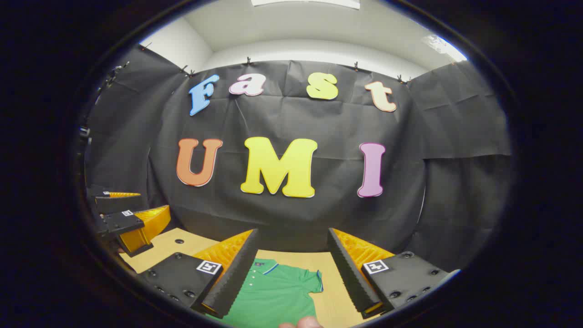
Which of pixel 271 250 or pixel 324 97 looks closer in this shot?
pixel 271 250

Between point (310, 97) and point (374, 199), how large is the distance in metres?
0.717

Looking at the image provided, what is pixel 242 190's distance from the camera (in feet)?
2.193

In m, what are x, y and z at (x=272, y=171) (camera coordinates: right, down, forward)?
(-0.092, 0.023, 0.677)

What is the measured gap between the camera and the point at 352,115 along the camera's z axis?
71.9cm

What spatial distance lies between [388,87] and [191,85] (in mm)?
1437

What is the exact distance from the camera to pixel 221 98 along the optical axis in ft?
2.309

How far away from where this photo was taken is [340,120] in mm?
716

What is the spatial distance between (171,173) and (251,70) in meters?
0.914

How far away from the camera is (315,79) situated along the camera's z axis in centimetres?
75.6

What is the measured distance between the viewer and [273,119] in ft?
2.338

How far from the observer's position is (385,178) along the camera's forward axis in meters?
0.657

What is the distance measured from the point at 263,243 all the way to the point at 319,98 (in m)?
0.945

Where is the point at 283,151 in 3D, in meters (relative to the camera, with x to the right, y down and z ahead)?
(-0.039, -0.085, 0.692)

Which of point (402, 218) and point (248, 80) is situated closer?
point (402, 218)

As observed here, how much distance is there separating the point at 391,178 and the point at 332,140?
15.97 inches

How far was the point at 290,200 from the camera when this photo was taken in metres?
0.662

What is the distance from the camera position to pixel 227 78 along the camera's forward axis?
71.8 cm

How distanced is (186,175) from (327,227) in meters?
0.811

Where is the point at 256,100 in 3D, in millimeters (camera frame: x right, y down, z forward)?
(-203, -429, 723)
